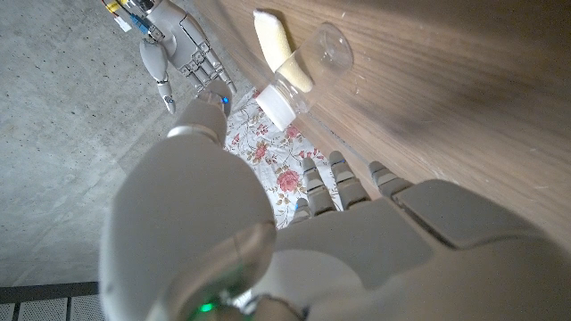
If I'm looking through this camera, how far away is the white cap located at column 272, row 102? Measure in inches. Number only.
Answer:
6.7
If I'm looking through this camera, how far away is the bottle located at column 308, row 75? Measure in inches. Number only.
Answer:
6.5
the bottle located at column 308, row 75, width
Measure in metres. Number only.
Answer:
0.042
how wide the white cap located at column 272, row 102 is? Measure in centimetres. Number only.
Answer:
2.1
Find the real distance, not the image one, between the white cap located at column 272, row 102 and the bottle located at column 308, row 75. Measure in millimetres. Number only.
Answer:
36
